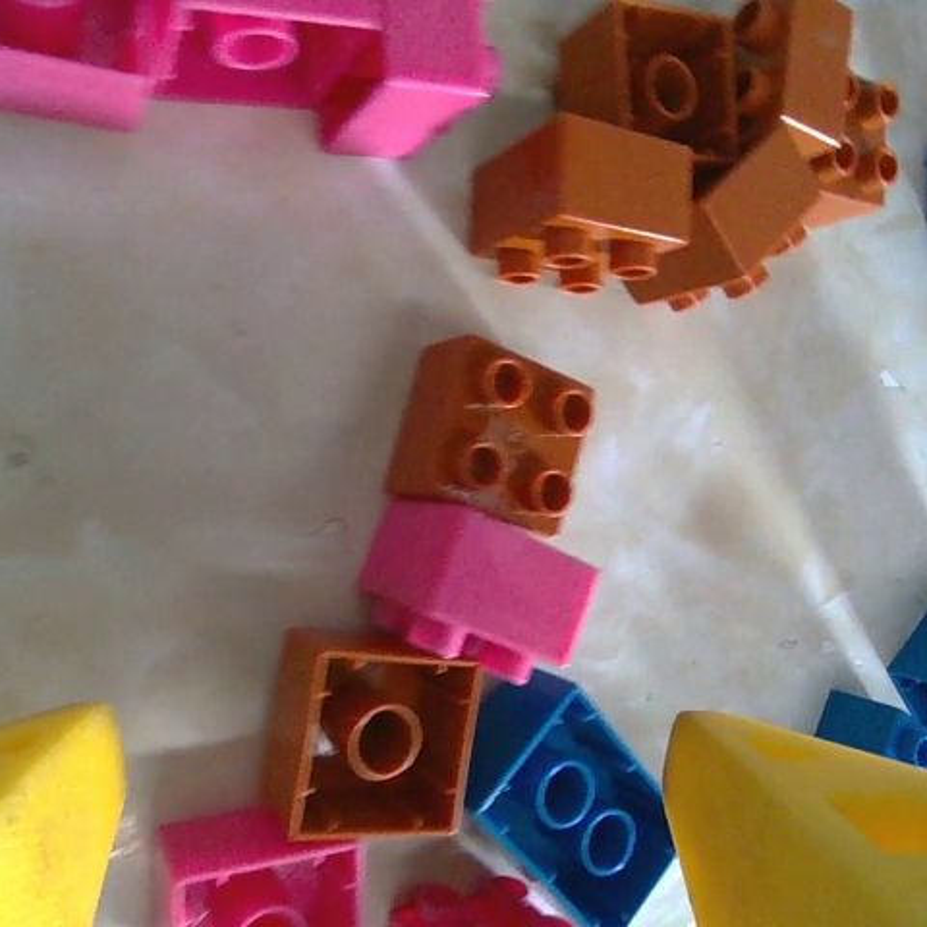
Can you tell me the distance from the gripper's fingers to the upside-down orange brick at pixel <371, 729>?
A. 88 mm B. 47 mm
B
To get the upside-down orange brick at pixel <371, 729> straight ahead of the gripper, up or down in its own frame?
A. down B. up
A
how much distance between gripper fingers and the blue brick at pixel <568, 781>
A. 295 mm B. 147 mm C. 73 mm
C
